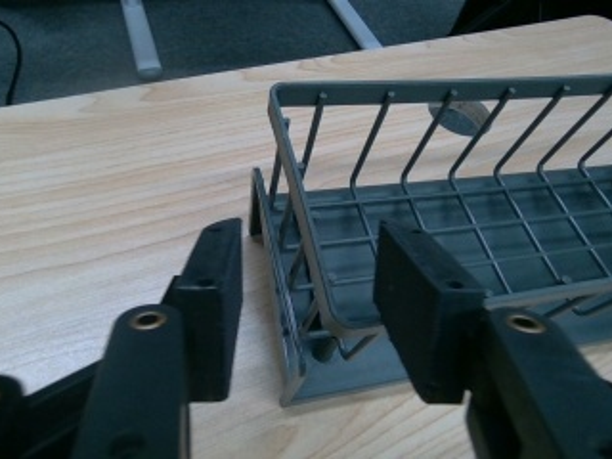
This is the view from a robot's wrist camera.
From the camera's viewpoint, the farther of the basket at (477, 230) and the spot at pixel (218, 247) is the basket at (477, 230).
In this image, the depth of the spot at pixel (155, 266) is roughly 21.2 cm.
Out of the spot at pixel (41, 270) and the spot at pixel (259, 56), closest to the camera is the spot at pixel (41, 270).
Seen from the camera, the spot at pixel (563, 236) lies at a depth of 24.8 cm.
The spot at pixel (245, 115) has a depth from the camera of 28.3 cm.
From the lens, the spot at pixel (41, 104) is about 25.5 cm away.
